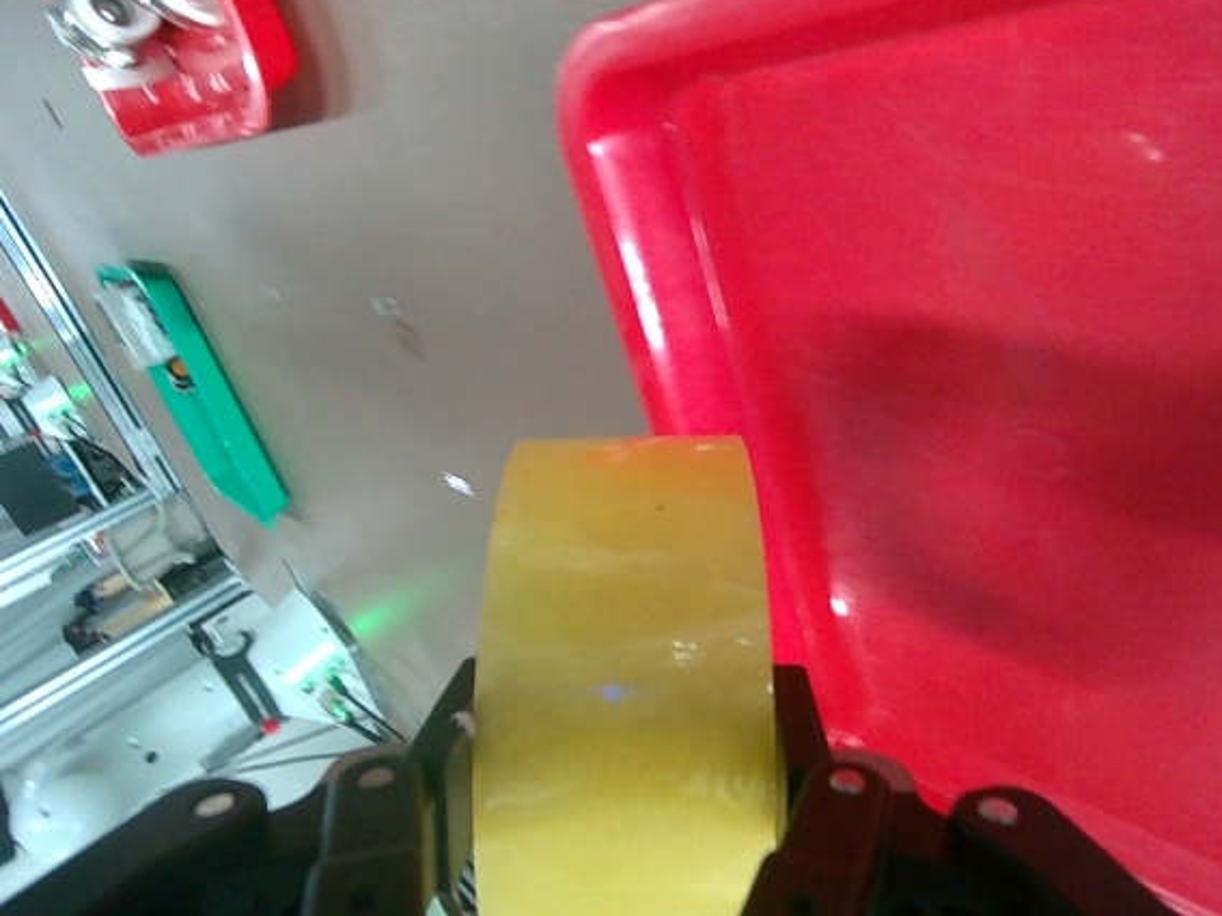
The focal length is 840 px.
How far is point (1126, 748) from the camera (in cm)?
26.5
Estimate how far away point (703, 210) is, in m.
0.277
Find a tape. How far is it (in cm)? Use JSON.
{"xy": [626, 639], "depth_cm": 14.7}
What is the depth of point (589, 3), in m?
0.272
